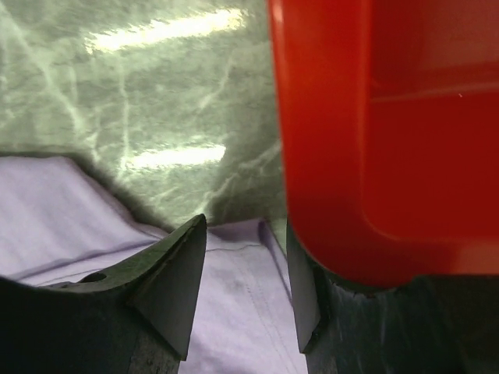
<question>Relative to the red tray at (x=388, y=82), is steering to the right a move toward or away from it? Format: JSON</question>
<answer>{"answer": "toward"}</answer>
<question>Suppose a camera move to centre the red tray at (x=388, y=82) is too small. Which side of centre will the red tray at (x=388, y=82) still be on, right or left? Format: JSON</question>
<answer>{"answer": "right"}</answer>
